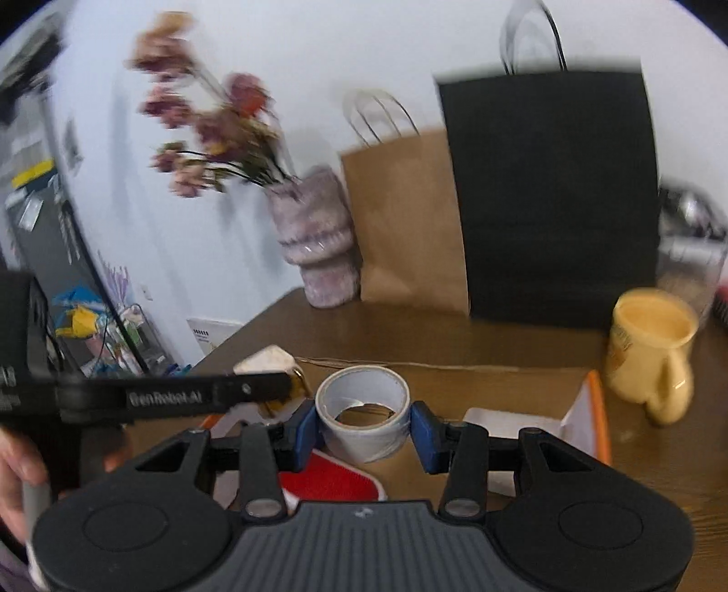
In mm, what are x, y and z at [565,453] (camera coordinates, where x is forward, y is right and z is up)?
(73, 52, -33)

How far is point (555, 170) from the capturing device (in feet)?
0.969

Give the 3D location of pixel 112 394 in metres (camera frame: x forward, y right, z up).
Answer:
(0.105, -0.100, -0.026)

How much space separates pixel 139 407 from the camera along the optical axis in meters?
0.113

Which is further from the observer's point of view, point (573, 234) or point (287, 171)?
point (287, 171)

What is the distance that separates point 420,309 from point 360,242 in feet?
0.526

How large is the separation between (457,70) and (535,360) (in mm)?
403

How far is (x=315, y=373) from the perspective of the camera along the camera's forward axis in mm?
354

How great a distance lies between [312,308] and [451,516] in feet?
1.930

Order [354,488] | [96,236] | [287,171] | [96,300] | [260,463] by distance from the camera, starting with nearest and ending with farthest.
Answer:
[260,463] < [354,488] < [287,171] < [96,236] < [96,300]

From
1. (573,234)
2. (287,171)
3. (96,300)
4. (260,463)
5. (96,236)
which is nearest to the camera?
(260,463)

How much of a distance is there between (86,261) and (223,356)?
54.1cm

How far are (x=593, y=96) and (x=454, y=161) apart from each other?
188 millimetres

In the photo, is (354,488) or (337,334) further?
(337,334)

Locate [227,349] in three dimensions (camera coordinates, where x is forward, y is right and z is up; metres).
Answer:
(0.578, -0.250, -0.036)

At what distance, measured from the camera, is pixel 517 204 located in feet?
1.126

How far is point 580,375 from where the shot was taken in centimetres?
23.0

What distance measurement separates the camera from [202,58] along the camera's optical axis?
0.529 metres

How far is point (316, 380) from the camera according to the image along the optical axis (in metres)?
0.356

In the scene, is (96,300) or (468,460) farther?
(96,300)

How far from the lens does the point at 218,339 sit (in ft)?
3.872

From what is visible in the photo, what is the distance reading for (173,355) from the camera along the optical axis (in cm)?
164.5

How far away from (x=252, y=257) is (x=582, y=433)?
810 mm
